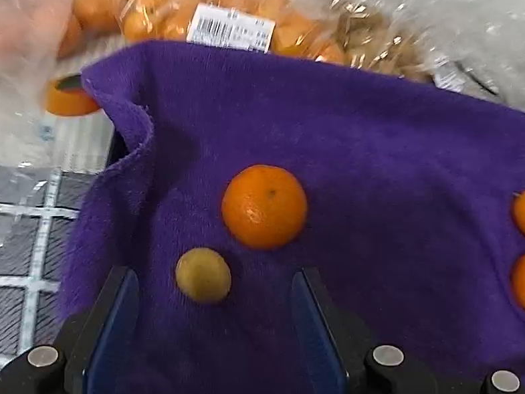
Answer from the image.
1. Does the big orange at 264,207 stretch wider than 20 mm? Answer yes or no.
yes
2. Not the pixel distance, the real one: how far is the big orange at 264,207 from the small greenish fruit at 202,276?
about 43 mm
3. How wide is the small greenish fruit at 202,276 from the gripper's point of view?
about 25 mm
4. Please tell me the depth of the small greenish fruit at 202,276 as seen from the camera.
about 174 mm
